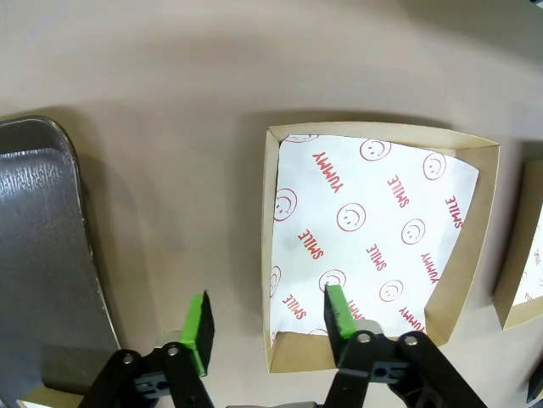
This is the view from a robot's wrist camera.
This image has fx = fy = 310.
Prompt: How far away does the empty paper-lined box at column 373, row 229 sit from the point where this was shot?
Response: Roughly 7 inches.

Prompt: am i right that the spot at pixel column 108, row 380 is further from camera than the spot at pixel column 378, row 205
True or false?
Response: False.

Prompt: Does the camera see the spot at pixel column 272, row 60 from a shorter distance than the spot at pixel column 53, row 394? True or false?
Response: True.

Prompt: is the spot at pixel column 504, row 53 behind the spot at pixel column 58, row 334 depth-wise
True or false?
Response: False.

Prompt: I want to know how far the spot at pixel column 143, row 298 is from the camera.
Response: Roughly 7 inches.

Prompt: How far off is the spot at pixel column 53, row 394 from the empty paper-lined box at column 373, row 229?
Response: Roughly 12 inches.

